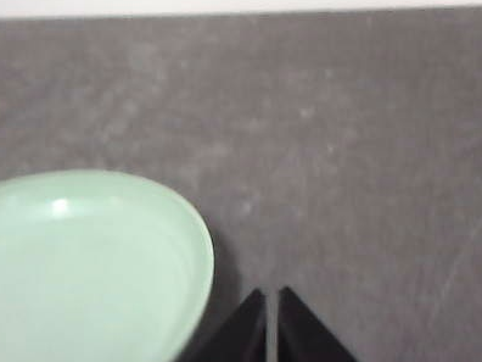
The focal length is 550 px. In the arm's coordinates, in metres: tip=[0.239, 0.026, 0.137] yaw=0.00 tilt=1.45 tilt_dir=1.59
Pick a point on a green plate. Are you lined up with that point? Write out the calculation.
Green plate: at (28, 312)
Going straight down, the gripper lands: below the picture
Offset right in the picture ≈ -0.142 m
Offset up in the picture ≈ 0.130 m
Picture right, in the arm's axes = (cos(yaw), sin(yaw)) = (cos(0.00), sin(0.00)) = (1.000, 0.000)
Picture up, in the arm's axes = (-sin(yaw), cos(yaw)) = (0.000, 1.000)
Move = offset right × picture right + offset up × picture up = -0.142 × (1.000, 0.000) + 0.130 × (0.000, 1.000) = (-0.142, 0.130) m
New position = tip + move = (0.239, 0.026) + (-0.142, 0.130) = (0.097, 0.156) m
Distance to move = √((-0.142)² + 0.130²) = 0.193 m
Lined up (within 0.02 m)? 0.193 ≥ 0.02, so no
